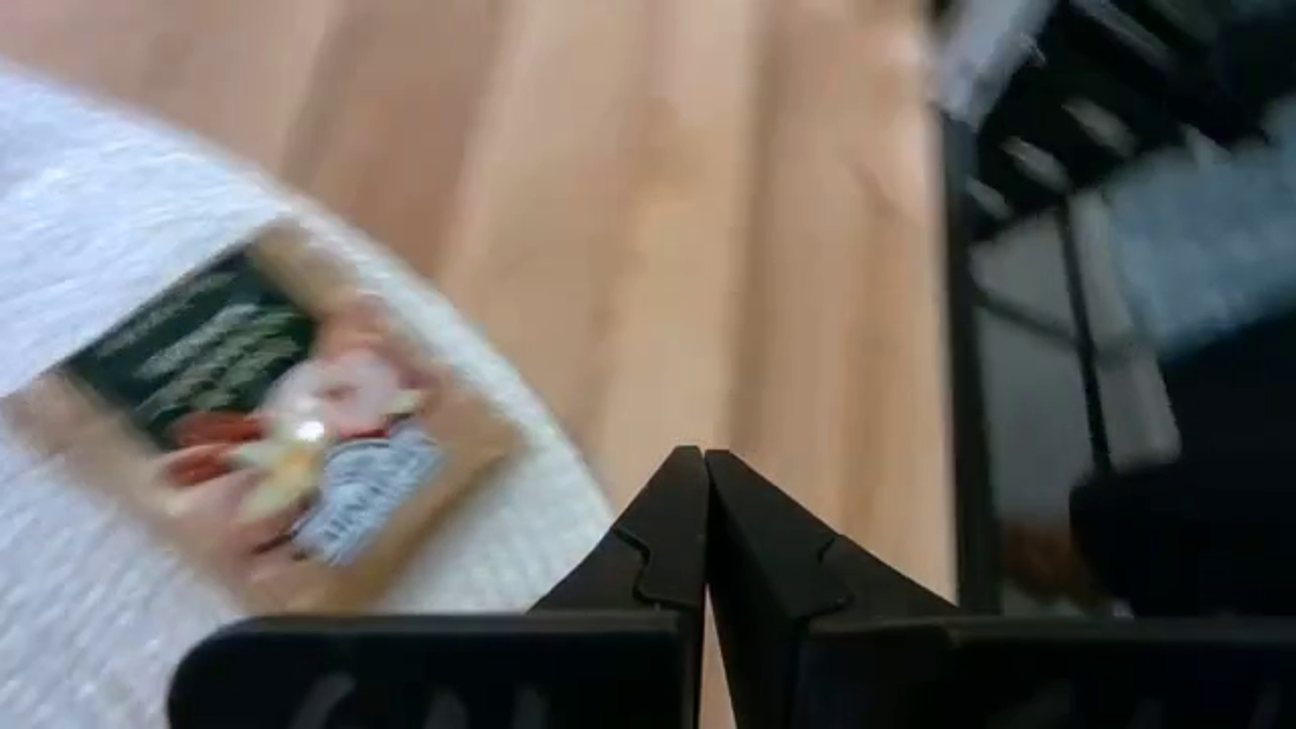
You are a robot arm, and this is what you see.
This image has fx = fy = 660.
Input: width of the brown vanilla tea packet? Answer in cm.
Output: Something like 8.0 cm.
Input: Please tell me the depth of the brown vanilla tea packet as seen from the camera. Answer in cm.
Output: It's roughly 14.9 cm from the lens.
